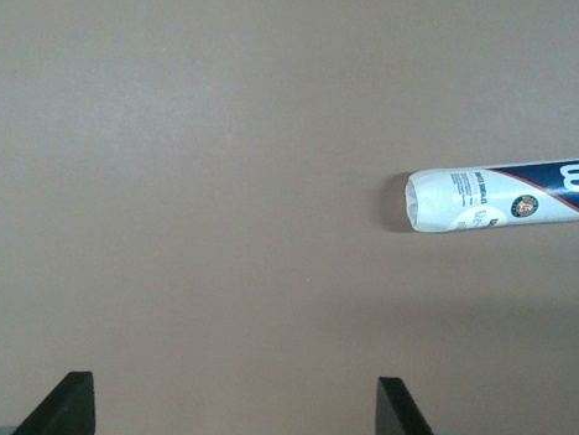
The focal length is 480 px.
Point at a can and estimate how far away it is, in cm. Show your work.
Pixel: (563, 188)
Opposite edges: (507, 164), (512, 225)
Span in the image = sqrt((512 - 507)^2 + (225 - 164)^2) = 61 px
Actual span: about 7.0 cm
Distance = focal length * actual span / span in the image = 480 * 7.0 / 61 = 55.1 cm
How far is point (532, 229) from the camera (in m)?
0.610
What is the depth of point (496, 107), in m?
0.596
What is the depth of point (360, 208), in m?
0.618
